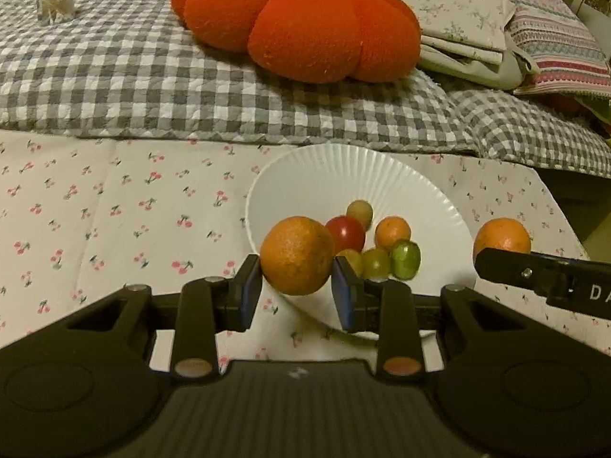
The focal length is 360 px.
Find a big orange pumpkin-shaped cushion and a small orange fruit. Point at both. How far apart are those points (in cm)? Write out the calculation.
Big orange pumpkin-shaped cushion: at (297, 22), depth ≈ 35.7 cm
Small orange fruit: at (393, 233), depth ≈ 30.7 cm
Difference across the image ≈ 23.3 cm
Depth difference = 35.7 - 30.7 = 5.0 cm
Distance = √(difference across the image² + depth difference²) = √(23.3² + 5.0²) = 23.8 cm
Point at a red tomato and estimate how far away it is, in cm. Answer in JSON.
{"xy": [346, 234], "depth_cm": 29.3}
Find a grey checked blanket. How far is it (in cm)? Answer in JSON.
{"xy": [135, 84], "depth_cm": 35.7}
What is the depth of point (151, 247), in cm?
27.7
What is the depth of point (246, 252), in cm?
29.0
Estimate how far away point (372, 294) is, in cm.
10.9
